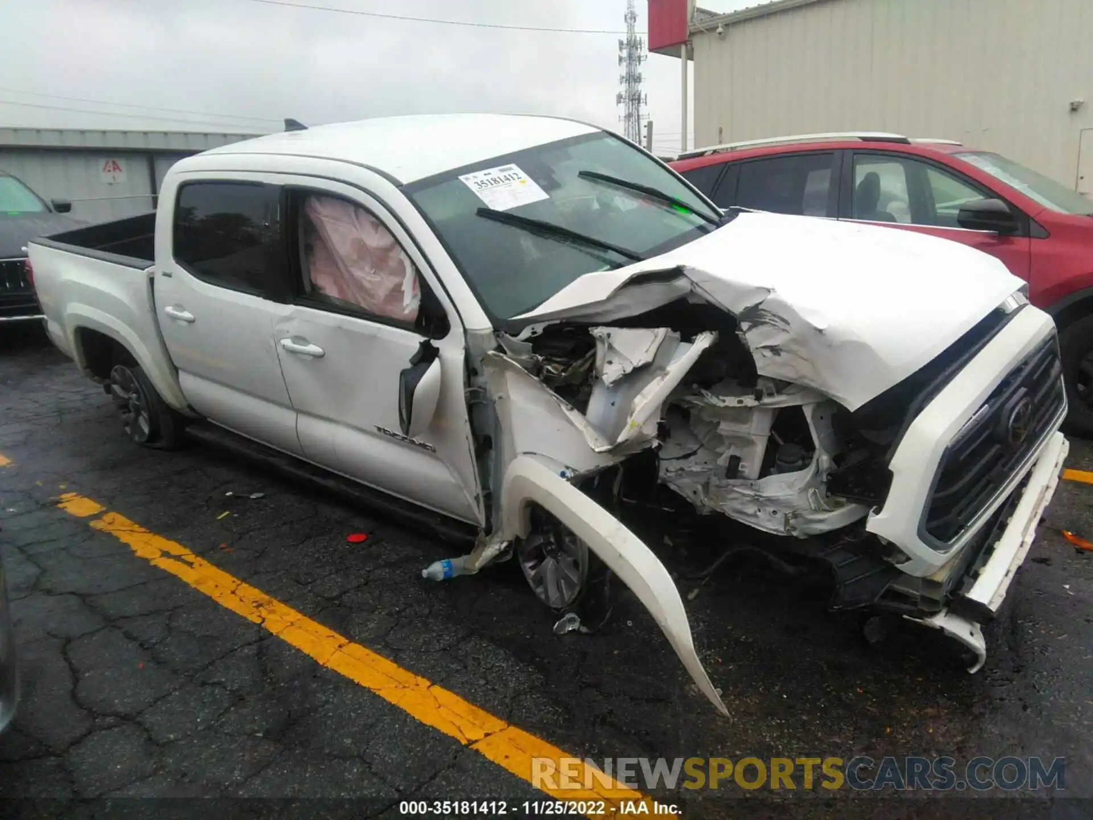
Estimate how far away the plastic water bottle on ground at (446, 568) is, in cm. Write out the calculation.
Endpoints: (421, 575), (465, 564)
Physical size ~ 18.2 cm
Apparent size = sqrt((465 - 421)**2 + (575 - 564)**2) = 45 px
Focal length ~ 810 px
Distance from the camera = focal length * physical size / apparent size = 810 * 18.2 / 45 = 327.6 cm
